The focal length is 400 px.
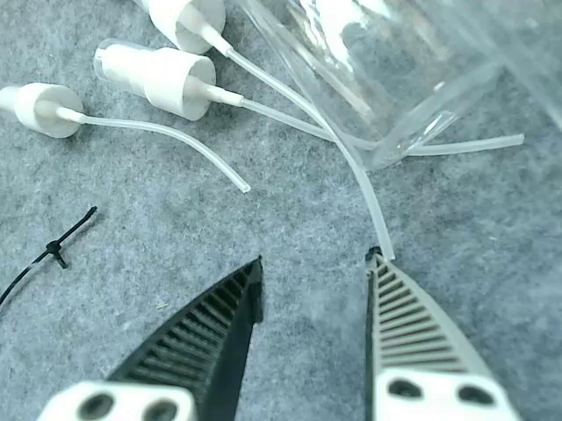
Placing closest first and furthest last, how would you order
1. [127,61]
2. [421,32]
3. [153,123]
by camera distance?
[421,32] → [127,61] → [153,123]

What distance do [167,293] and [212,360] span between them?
8.2cm

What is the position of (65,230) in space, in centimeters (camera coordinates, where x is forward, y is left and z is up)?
(18.7, 10.1, -1.0)

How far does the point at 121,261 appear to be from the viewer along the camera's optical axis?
0.173 m

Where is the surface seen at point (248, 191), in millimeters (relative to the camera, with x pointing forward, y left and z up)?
(145, 12, 7)

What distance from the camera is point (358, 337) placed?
0.130m

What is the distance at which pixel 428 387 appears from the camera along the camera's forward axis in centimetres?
7.5

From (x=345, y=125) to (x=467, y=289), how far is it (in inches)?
2.44

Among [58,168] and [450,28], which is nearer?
[450,28]

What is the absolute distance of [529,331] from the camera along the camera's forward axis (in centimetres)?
11.0

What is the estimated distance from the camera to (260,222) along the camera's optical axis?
143mm

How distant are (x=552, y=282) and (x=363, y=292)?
0.169 feet

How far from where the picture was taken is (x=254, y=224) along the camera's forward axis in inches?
5.68

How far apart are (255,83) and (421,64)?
56 millimetres

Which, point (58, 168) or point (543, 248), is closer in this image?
point (543, 248)

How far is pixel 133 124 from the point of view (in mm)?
165

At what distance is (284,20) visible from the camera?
0.135 meters
